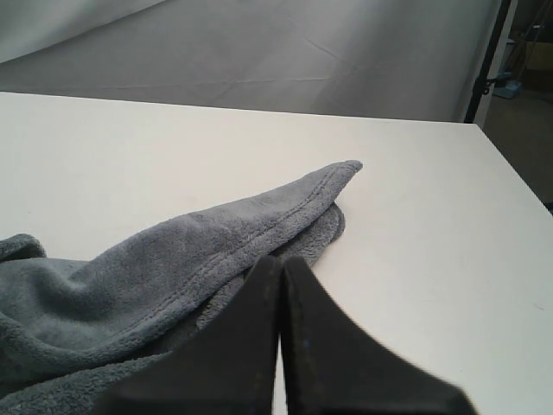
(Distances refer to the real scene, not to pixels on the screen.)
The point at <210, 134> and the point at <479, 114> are 0.694 meters apart.
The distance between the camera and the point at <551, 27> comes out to 2.858 meters.
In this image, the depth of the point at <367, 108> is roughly 1.035 meters.
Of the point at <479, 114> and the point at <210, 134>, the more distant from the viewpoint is the point at <479, 114>.
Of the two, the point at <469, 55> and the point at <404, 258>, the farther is the point at <469, 55>.
